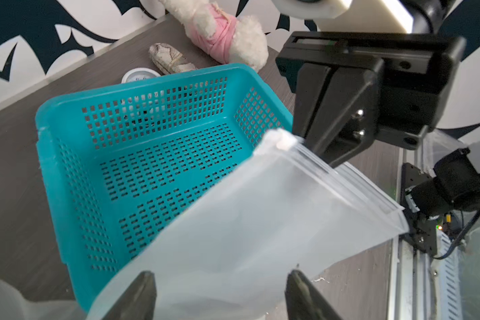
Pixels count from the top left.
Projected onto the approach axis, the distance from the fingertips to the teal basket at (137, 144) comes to 309 millimetres.
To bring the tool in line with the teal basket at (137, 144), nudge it left.
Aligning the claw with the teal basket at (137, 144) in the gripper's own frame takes 143 millimetres left and 79 millimetres down.
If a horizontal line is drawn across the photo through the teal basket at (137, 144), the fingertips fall below it.
